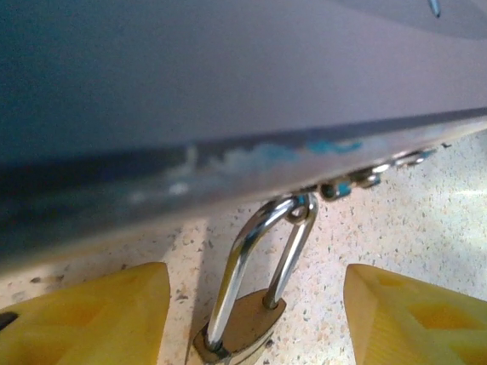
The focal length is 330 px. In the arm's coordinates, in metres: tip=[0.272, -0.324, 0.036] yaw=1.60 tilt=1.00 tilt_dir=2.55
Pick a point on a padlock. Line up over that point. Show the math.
Padlock: at (236, 333)
Spot straight below the gripper: (206, 277)
Offset right in the picture ≈ 0.005 m
Offset up in the picture ≈ -0.016 m
Picture right, in the arm's axes = (cos(yaw), sin(yaw)) = (cos(1.60), sin(1.60)) = (-0.029, 1.000)
Picture up, in the arm's axes = (-sin(yaw), cos(yaw)) = (-1.000, -0.029)
Move = offset right × picture right + offset up × picture up = 0.005 × (-0.029, 1.000) + (-0.016) × (-1.000, -0.029) = (0.016, 0.005) m
Target = tip + move = (0.272, -0.324) + (0.016, 0.005) = (0.288, -0.319) m
Length of the move = √(0.016² + 0.005²) = 0.017 m
Already lined up (within 0.02 m)? 0.017 < 0.02, so yes
